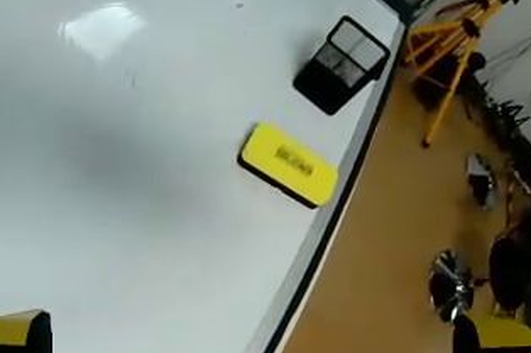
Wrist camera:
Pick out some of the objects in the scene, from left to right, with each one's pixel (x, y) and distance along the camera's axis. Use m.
yellow whiteboard eraser: [269, 152]; 0.382 m
black mesh pen holder: [350, 58]; 0.389 m

